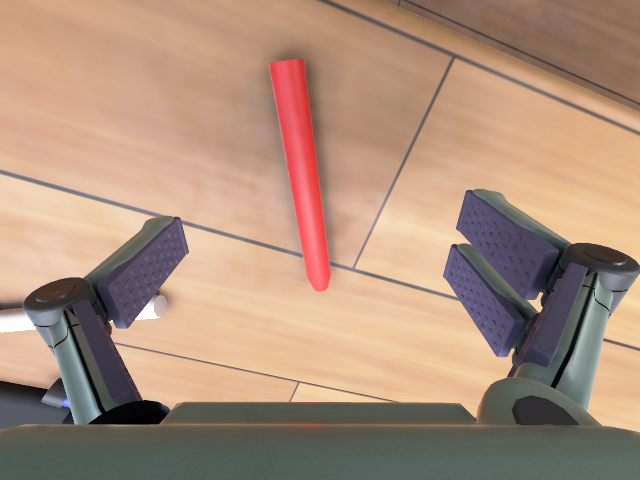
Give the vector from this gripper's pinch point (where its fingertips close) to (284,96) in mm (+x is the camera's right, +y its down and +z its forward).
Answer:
(-16, -62, 0)

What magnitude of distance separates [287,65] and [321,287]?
124 mm

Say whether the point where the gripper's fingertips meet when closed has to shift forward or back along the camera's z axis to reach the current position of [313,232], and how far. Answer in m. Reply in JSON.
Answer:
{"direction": "forward", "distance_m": 0.034}

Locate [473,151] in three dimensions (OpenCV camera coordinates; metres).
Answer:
(0.083, -0.048, 0.157)

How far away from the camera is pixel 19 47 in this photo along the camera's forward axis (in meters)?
0.135

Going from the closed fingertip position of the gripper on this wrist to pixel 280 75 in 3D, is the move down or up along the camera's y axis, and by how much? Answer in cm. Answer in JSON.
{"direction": "up", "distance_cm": 7.0}

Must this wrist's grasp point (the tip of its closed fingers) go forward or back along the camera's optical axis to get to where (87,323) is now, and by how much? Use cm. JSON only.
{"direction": "back", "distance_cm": 5.9}

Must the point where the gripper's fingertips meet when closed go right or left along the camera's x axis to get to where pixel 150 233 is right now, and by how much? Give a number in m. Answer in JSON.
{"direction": "left", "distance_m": 0.064}

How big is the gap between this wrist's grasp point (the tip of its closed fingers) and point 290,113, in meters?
0.058

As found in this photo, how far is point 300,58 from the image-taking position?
136 millimetres

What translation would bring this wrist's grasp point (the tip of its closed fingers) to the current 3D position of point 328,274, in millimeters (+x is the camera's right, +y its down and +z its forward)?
(6, 24, 53)

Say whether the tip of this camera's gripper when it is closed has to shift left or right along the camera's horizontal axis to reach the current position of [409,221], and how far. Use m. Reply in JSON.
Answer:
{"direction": "right", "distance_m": 0.055}

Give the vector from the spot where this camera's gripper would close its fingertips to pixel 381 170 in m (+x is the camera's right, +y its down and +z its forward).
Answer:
(0.035, -0.037, 0.032)

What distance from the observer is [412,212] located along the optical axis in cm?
17.5

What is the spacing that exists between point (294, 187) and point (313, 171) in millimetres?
13

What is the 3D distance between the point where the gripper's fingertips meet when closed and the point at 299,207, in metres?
0.034

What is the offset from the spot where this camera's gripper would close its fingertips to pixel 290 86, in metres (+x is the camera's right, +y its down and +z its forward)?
(-0.013, -0.066, -0.003)

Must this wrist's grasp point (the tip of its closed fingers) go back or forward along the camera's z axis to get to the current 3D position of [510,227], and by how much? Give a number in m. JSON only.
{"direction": "back", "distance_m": 0.038}

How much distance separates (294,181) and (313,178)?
10 millimetres

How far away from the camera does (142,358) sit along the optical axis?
0.803 ft
